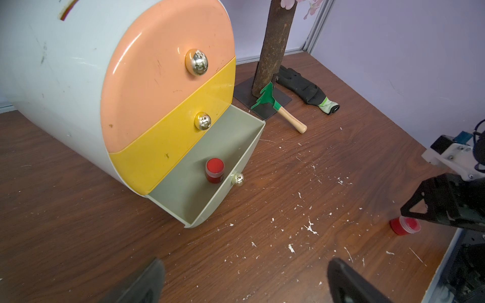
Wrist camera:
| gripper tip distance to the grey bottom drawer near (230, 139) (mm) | 258 |
